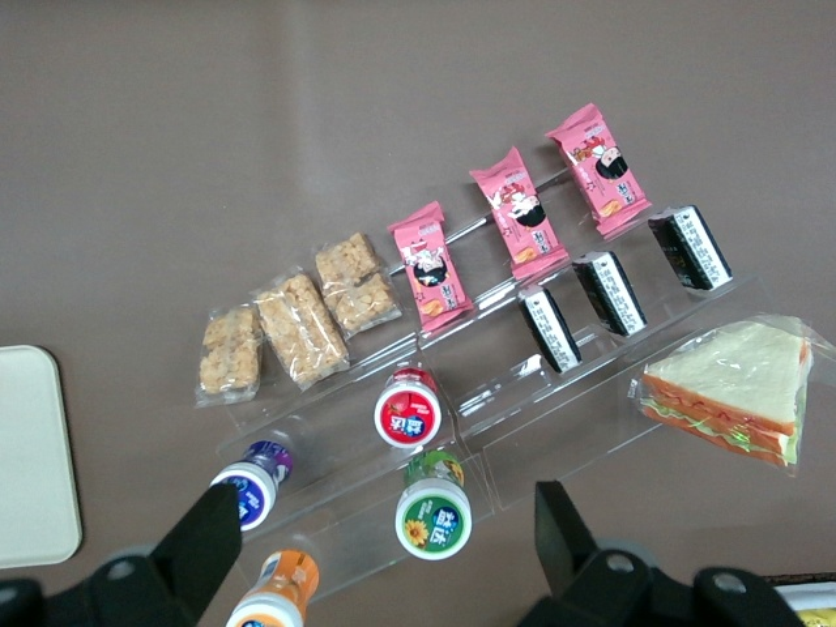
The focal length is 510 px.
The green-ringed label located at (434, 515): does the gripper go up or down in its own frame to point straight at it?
Down
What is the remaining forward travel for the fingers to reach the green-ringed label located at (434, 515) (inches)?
7.5 in
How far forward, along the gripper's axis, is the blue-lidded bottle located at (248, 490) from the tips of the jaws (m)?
0.254 m
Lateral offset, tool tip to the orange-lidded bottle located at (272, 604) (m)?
Left by 0.104 m
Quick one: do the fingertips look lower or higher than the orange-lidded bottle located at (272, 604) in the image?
Higher
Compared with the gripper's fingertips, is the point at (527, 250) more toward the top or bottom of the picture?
Top
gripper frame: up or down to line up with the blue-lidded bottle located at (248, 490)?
Down
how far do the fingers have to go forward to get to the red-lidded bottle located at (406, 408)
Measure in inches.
10.1 in
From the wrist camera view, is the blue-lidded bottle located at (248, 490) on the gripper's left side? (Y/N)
Y
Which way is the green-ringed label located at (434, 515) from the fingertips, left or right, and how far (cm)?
Right by 1.6 cm
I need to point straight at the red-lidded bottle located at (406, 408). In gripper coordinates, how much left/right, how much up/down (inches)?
Left by 0.2 in; down by 2.3 in
